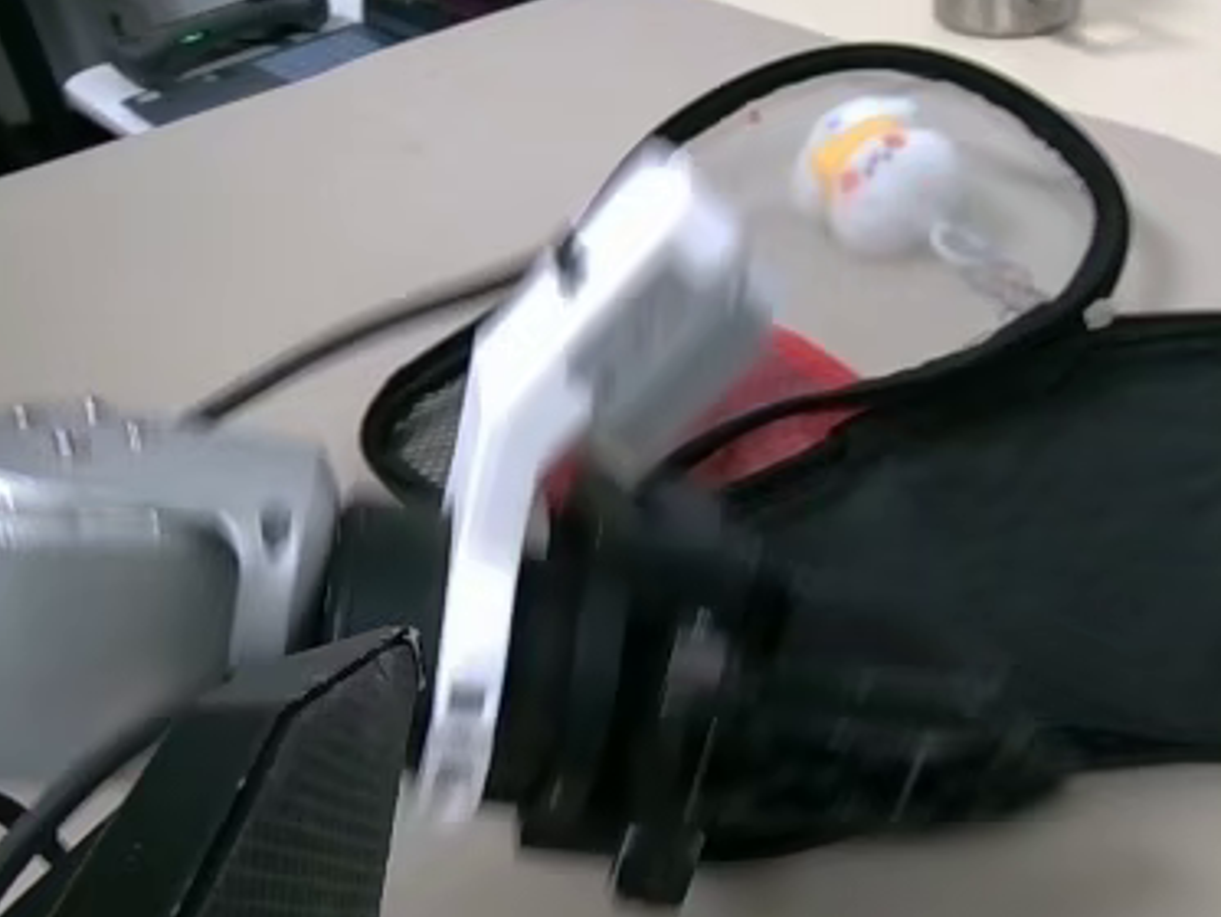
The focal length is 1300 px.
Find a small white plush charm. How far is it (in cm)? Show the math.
Position in the image: (875, 175)
Endpoints: (818, 124), (938, 225)
Apparent size = sqrt((938 - 818)^2 + (225 - 124)^2) = 157 px
Real size ≈ 6.1 cm
Distance = focal length * real size / apparent size = 1300 * 6.1 / 157 = 50.5 cm
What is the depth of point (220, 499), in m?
0.215
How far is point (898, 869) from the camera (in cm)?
29.5
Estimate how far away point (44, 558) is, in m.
0.195
